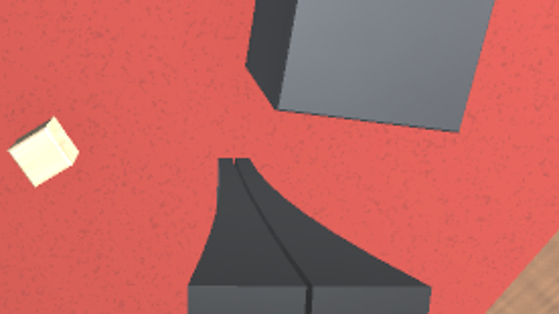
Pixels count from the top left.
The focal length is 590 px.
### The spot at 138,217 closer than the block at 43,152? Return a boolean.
false

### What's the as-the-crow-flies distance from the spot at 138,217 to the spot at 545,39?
roughly 0.200 m

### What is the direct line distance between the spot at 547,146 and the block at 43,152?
roughly 0.231 m

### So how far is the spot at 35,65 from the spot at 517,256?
roughly 0.249 m

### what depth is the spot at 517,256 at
roughly 0.315 m

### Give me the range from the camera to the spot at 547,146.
roughly 0.298 m

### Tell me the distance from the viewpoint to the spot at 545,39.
roughly 0.281 m

